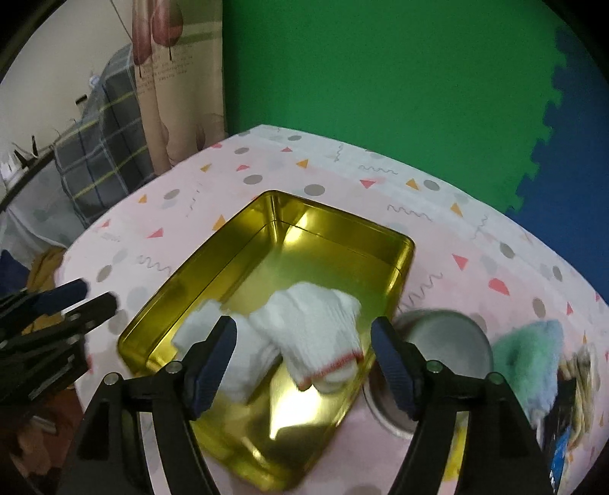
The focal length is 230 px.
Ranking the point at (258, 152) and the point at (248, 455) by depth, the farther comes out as the point at (258, 152).
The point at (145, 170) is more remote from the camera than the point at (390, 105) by 0.309m.
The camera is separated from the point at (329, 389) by 0.154m.
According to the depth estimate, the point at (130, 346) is 0.152m from the camera.
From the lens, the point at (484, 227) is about 0.282m away.
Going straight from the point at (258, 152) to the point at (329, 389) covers 0.437m.
